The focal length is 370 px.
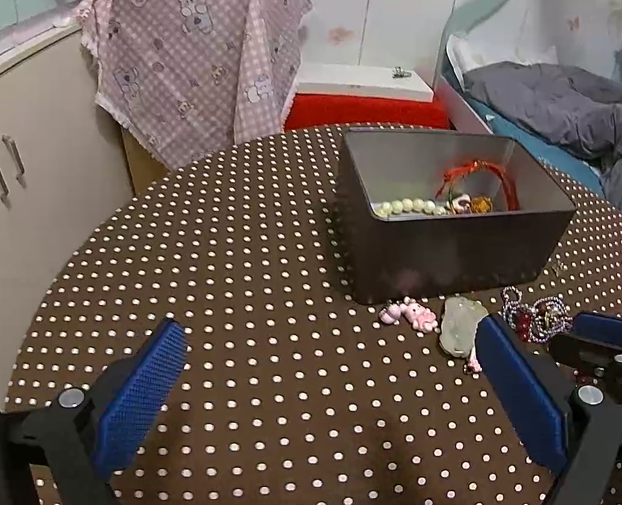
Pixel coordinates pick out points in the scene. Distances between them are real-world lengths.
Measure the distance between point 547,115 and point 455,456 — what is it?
125.7cm

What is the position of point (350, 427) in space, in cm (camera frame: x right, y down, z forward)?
(1.8, 8.5, 16.5)

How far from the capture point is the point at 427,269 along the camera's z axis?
0.20 m

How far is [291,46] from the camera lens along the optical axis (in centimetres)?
120.5

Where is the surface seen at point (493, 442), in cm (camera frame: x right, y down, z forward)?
(9.1, 10.0, 15.6)

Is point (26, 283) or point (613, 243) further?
point (26, 283)

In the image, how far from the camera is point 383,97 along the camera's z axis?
1.35 metres

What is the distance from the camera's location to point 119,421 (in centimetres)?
7.0

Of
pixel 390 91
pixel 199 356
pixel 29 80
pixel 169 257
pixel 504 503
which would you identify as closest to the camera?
pixel 504 503

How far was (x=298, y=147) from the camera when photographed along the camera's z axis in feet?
1.12

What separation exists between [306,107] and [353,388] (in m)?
1.30

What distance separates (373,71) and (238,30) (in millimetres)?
852

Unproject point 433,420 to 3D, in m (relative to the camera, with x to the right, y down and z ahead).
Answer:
(0.060, 0.086, 0.167)

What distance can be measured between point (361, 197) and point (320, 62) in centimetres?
156.6

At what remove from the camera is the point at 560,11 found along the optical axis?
1.23 meters

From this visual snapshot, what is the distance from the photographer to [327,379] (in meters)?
0.18

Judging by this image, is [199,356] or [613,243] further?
[613,243]

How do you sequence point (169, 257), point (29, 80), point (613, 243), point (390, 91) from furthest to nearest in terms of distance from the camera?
1. point (390, 91)
2. point (29, 80)
3. point (613, 243)
4. point (169, 257)

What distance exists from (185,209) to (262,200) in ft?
0.20

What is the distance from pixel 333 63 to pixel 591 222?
1.49m

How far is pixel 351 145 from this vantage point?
24.1cm

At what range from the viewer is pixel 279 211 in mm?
276
